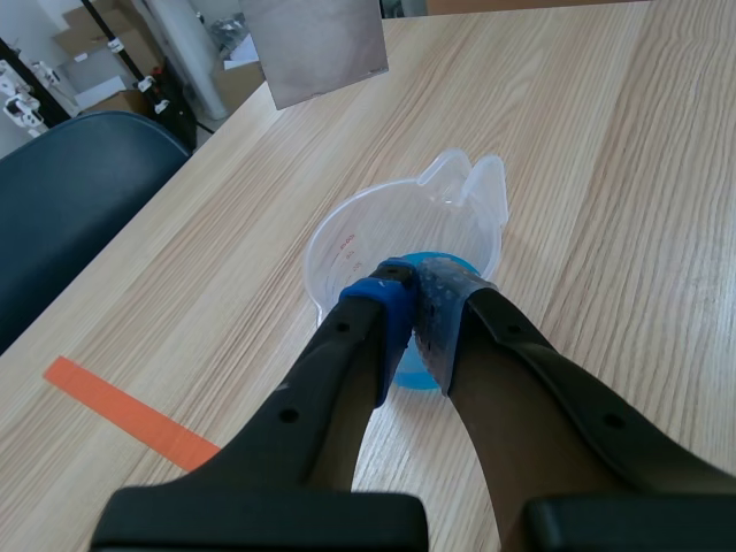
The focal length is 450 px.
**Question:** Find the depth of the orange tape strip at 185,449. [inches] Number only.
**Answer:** 10.7

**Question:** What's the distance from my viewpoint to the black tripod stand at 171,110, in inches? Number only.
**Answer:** 70.2

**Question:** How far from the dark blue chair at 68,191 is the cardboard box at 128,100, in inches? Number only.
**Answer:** 62.4

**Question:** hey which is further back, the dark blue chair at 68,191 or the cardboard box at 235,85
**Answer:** cardboard box

